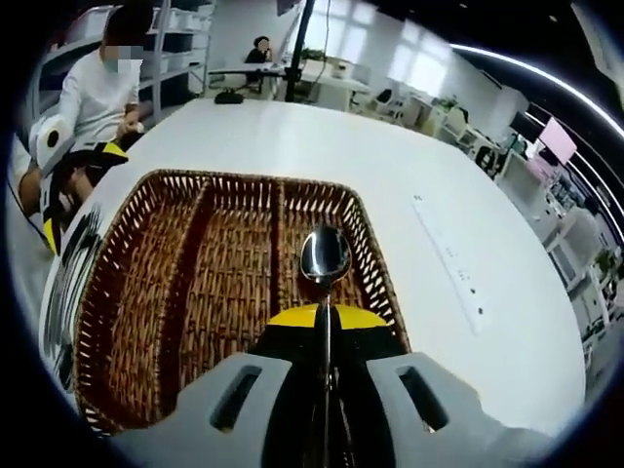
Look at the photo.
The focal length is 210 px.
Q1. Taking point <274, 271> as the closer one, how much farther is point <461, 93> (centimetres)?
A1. 310.8

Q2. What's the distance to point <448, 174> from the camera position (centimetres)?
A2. 50.0

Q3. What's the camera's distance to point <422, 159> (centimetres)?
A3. 51.5

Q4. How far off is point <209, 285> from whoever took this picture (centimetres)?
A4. 15.3

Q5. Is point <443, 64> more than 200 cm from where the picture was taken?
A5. yes

